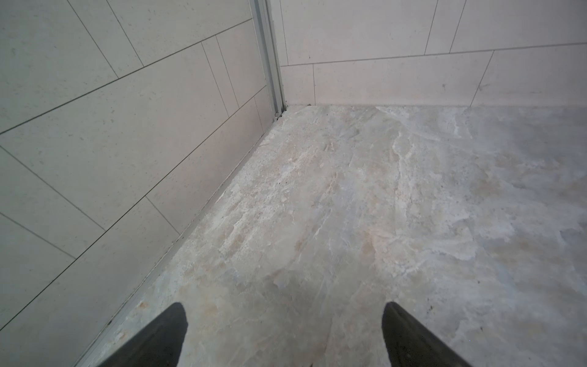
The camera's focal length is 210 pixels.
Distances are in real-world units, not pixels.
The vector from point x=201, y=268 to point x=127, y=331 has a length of 8.7 centimeters.
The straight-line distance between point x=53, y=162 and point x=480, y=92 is 62.6 centimeters.
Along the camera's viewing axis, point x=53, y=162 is 20.8 centimeters out.
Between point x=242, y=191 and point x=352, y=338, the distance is 22.4 centimeters.
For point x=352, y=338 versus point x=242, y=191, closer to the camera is point x=352, y=338.
